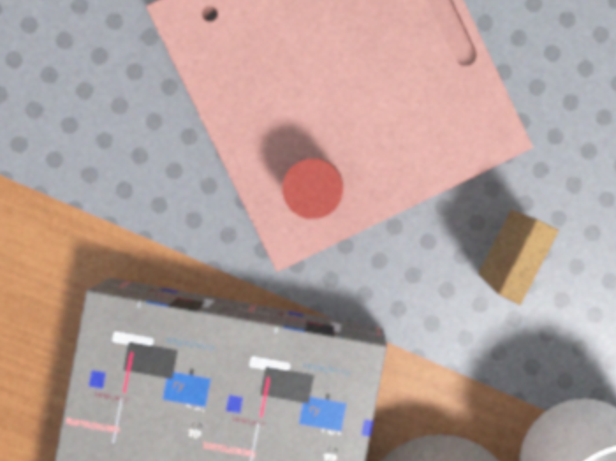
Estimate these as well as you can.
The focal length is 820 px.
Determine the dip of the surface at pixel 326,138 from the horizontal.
0°
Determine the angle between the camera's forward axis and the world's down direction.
6°
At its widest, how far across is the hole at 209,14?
0.9 centimeters
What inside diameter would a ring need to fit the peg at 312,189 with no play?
3.1 centimeters
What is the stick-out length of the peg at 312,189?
3.7 centimeters
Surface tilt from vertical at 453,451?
0°
